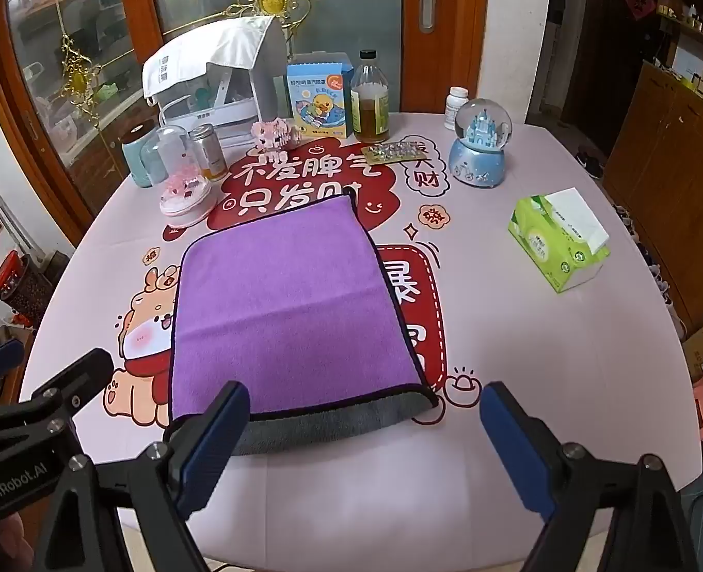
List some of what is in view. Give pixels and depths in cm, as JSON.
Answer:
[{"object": "green tissue box", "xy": [560, 241], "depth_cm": 34.4}]

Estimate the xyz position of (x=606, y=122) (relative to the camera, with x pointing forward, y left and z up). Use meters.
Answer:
(1.824, -2.228, 1.485)

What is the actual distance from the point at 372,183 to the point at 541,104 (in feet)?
10.230

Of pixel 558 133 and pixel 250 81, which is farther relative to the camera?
pixel 558 133

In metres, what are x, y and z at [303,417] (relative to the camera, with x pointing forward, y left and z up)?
(0.285, 0.047, -0.127)

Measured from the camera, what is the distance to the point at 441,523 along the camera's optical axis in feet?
0.751

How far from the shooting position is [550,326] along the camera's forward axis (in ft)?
1.128

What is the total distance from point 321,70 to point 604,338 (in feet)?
2.190

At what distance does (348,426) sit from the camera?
0.281 metres

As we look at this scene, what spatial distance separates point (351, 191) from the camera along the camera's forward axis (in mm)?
509

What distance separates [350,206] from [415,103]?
0.459m

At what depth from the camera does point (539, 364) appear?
1.039 ft

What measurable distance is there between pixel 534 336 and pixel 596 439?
157 millimetres

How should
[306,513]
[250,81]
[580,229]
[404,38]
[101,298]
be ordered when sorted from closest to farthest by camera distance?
[306,513] → [580,229] → [101,298] → [250,81] → [404,38]

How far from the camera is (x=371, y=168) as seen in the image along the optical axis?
0.556m

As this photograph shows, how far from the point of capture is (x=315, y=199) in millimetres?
509

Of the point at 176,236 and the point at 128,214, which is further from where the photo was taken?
the point at 128,214

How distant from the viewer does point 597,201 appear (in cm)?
49.0
